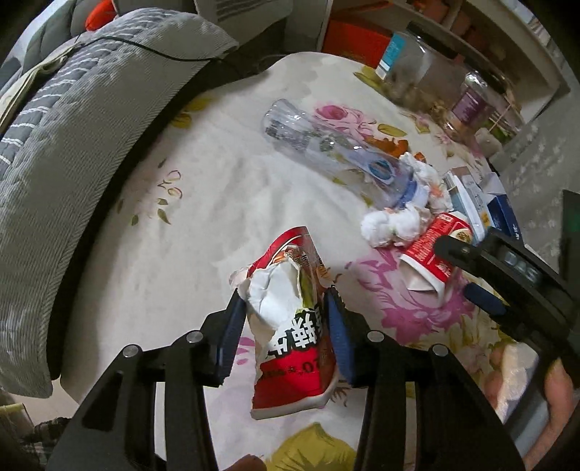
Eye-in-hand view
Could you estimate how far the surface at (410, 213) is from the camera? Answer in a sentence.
From the viewpoint of this photo, the surface at (410, 213) is 0.175 metres away.

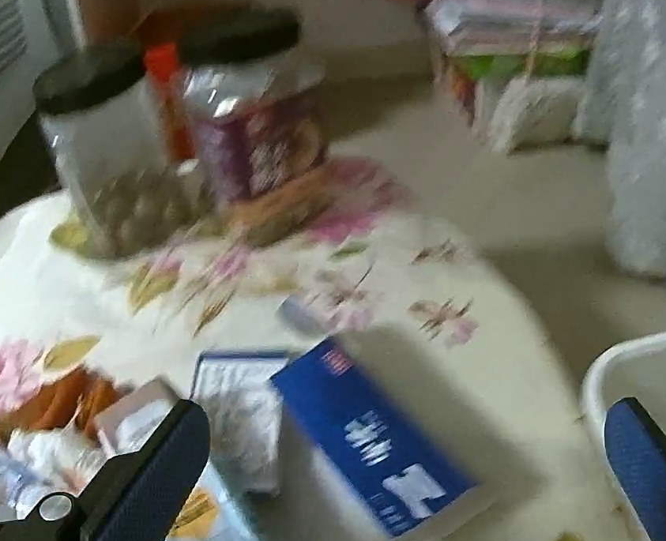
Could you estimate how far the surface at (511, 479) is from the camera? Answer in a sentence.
From the viewpoint of this photo, the surface at (511, 479) is 0.228 metres away.

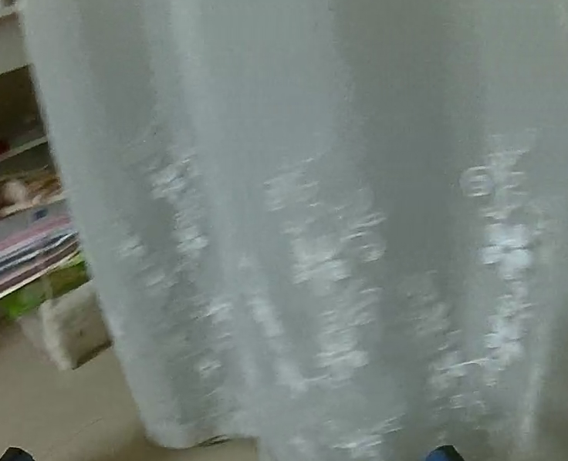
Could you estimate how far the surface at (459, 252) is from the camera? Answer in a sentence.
From the viewpoint of this photo, the surface at (459, 252) is 0.310 metres away.

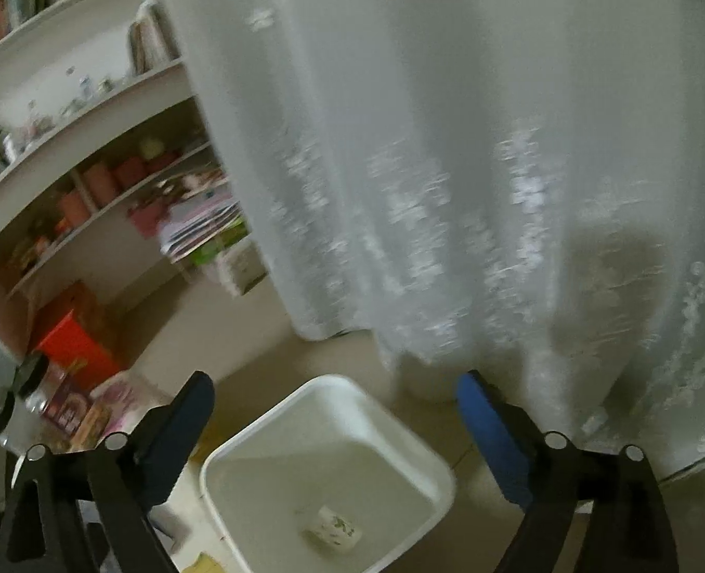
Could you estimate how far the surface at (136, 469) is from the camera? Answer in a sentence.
From the viewpoint of this photo, the surface at (136, 469) is 0.060 metres away.

